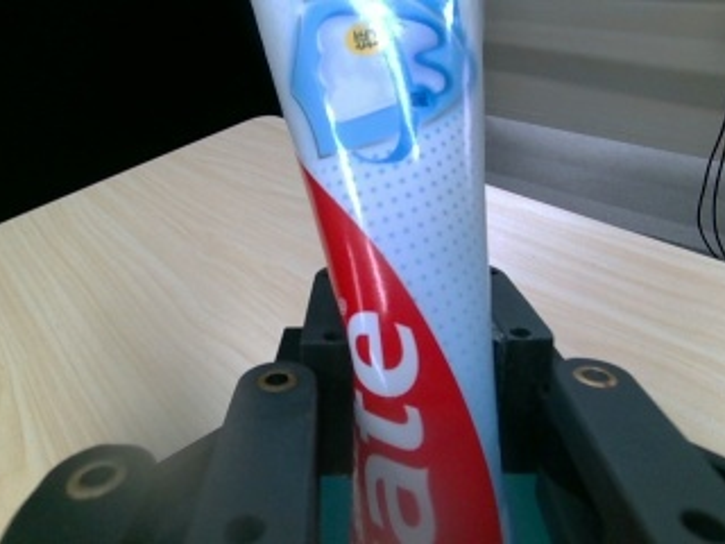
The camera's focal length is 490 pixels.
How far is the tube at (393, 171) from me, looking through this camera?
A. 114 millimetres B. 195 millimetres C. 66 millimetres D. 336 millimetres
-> C
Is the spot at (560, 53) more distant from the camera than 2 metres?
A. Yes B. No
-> B
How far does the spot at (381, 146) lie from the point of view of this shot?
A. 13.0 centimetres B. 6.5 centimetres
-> B
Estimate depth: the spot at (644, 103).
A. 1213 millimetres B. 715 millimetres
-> A
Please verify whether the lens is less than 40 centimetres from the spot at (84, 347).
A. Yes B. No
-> A
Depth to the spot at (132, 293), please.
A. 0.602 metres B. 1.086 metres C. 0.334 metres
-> C
